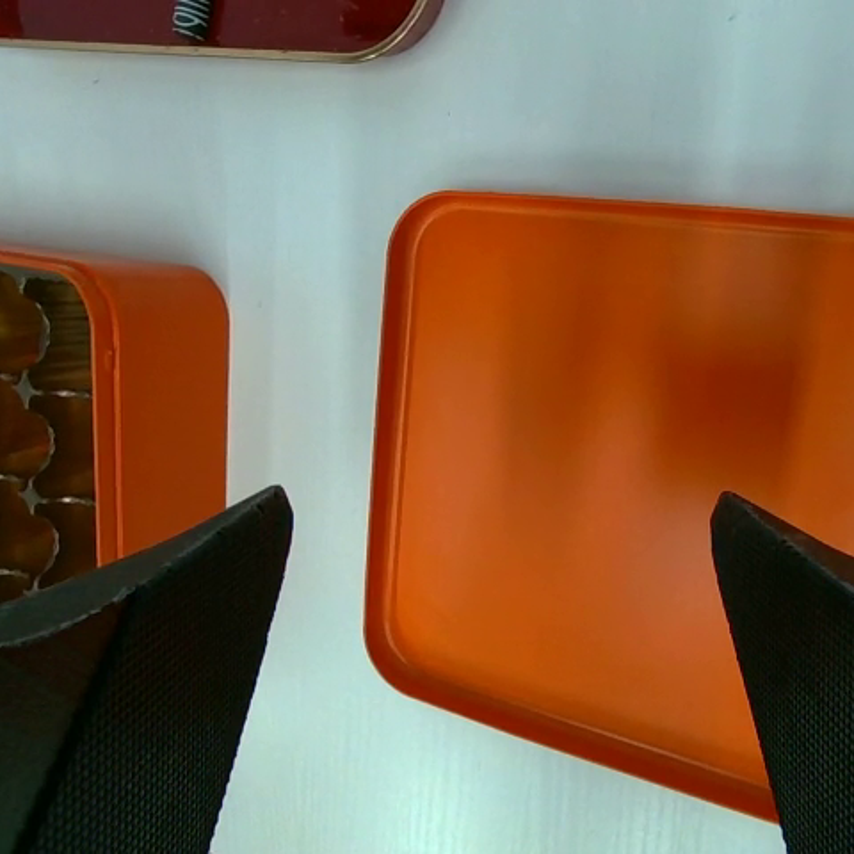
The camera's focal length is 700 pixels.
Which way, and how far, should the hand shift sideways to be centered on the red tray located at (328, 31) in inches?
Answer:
left 2.4
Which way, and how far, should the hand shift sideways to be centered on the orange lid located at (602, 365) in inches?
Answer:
right 1.2
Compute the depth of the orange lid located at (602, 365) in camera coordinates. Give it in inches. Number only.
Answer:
8.9
